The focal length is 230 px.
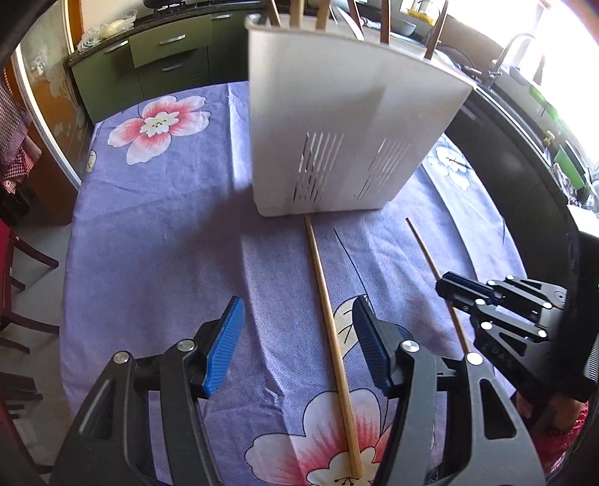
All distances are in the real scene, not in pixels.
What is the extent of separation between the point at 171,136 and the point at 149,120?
77 millimetres

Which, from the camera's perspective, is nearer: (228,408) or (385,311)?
(228,408)

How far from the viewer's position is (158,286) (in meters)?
0.163

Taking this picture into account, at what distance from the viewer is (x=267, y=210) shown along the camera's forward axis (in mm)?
194

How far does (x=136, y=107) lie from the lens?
0.890 ft

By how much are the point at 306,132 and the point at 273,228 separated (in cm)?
9.8

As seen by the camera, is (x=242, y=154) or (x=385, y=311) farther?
(x=242, y=154)

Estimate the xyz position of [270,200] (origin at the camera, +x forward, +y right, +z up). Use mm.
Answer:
(180, -22, 36)

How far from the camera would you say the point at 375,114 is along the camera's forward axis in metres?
0.112

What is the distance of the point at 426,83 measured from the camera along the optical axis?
8.9cm

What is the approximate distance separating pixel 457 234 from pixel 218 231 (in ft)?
0.873

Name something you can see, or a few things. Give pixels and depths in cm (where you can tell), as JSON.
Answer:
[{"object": "white slotted utensil holder", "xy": [348, 123], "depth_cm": 11.8}, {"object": "sink", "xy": [469, 76]}, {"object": "purple flowered tablecloth", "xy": [157, 239], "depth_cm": 18.1}]

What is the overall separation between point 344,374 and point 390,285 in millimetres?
87

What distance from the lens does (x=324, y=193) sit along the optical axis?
18.3cm

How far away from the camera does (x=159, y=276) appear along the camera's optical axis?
6.57 inches

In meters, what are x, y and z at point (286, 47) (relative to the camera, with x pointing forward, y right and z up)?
(0.070, -0.005, 0.083)

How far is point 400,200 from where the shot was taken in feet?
0.783
